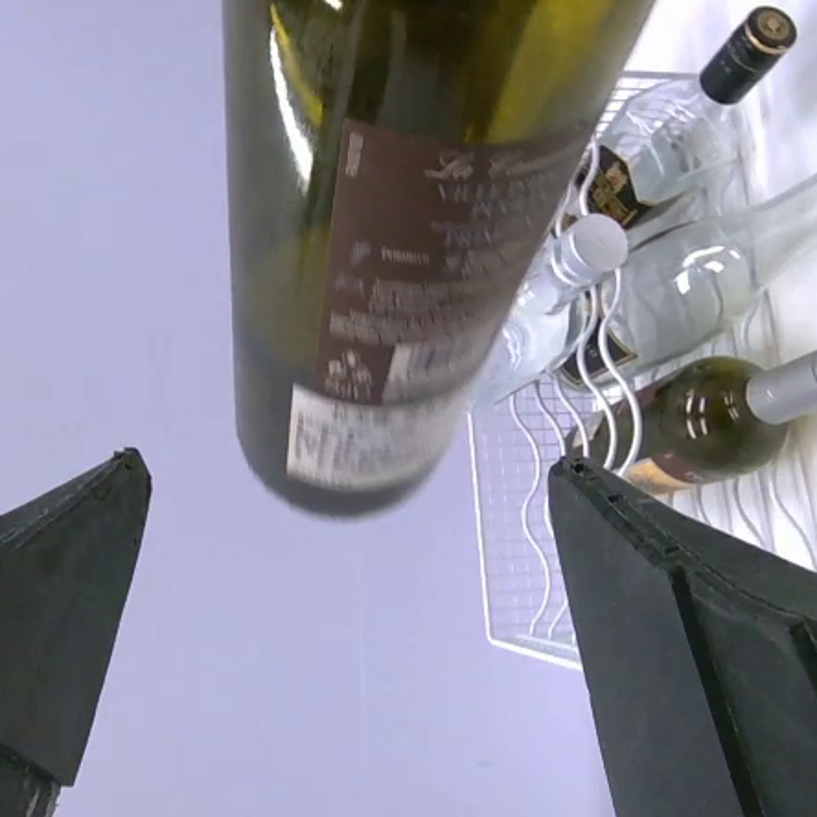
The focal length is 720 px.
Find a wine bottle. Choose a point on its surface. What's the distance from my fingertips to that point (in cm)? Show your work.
Where the fingertips would meet: at (351, 475), depth ≈ 14.9 cm
Wine bottle: at (718, 416), depth ≈ 41.5 cm
Ahead = object depth − fingertip depth = 41.5 − 14.9 = 26.6 cm
Right of the fingertips ≈ 20.1 cm
Down from the fingertips ≈ 0.0 cm
Distance = √(ahead² + right² + down²) = √(26.6² + 20.1² + 0.0²) = 33.3 cm
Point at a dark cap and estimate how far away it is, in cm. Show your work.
Pixel: (759, 43)
Opposite edges: (729, 39), (766, 72)
Apparent span = √((766 − 729)² + (72 − 39)²) = 50 px
Physical span ≈ 2.7 cm
Depth = focal length × physical span ÷ apparent span = 720 × 2.7 ÷ 50 = 38.9 cm
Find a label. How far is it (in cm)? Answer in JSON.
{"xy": [440, 223], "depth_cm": 13.3}
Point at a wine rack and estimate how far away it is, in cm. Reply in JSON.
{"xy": [517, 435], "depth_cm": 70.9}
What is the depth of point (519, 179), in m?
0.130
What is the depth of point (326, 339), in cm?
16.0
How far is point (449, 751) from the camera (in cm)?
67.8
